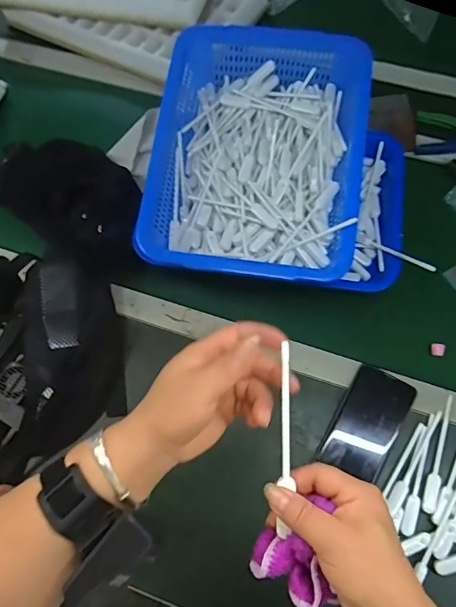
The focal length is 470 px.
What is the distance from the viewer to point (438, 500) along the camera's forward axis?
53.9cm

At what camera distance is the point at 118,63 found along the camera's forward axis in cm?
79.0

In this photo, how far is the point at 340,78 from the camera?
0.665 m

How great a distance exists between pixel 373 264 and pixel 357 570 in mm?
443

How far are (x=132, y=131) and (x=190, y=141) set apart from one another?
0.497 feet

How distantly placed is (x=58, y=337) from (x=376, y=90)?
65.1cm

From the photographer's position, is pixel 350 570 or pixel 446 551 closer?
pixel 350 570

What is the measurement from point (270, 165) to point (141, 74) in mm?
313

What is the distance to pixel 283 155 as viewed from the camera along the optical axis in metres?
0.639

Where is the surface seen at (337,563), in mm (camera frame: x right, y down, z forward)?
(70, 168, 302)

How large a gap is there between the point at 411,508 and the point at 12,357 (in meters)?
0.506

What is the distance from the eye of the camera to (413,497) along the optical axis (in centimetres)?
54.3

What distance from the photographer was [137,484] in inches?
13.03

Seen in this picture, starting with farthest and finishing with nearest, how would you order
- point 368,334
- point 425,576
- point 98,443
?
1. point 368,334
2. point 425,576
3. point 98,443

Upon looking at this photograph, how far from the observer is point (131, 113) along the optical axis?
0.761 metres

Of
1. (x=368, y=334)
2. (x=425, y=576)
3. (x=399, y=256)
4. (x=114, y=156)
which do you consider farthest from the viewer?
(x=368, y=334)

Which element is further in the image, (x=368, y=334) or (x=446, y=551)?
(x=368, y=334)

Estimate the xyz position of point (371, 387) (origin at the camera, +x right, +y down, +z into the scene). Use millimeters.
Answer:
(178, 105, 582)

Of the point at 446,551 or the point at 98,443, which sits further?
the point at 446,551

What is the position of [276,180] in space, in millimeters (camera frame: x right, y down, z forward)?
(63, -162, 615)

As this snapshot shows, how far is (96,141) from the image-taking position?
0.750 metres

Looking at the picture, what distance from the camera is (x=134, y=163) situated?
2.459 ft

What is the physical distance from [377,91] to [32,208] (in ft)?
1.949
